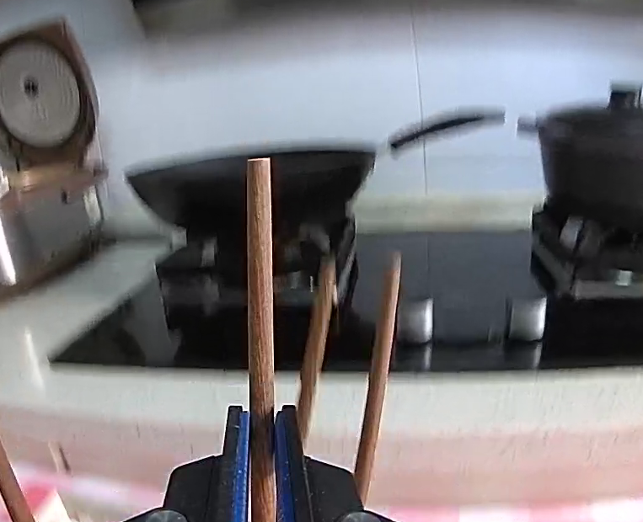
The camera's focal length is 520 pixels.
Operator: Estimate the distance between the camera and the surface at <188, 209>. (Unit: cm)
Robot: About 56.8 centimetres.
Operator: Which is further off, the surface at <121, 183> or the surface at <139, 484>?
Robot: The surface at <121, 183>.
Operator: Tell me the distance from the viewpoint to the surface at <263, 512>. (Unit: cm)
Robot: About 11.7 centimetres.
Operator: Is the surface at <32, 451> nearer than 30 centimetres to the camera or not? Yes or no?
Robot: No.
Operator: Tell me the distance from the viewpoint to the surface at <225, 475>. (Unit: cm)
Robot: About 9.2 centimetres.
